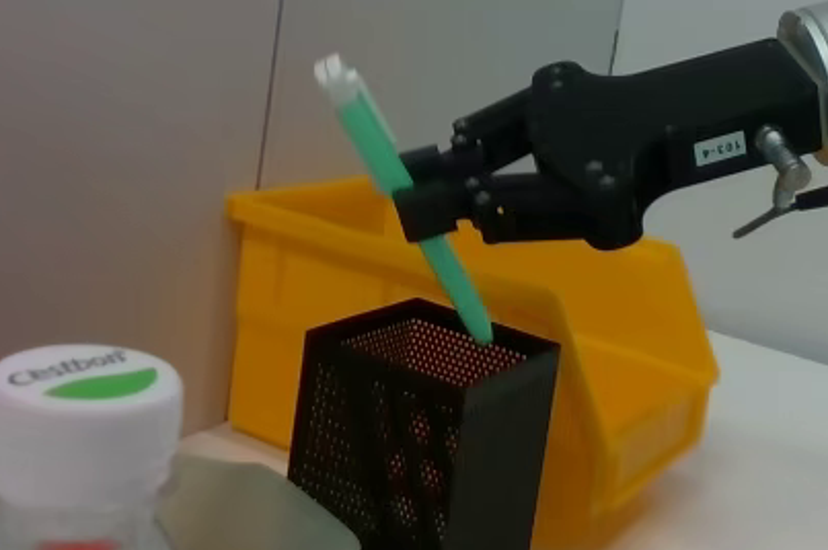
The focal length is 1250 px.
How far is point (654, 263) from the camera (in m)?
0.647
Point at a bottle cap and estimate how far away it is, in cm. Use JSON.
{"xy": [77, 417], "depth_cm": 20.1}
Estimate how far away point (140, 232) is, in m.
0.558
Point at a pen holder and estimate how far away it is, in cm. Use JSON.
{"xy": [420, 421], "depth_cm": 43.7}
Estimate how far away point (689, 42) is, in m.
0.964
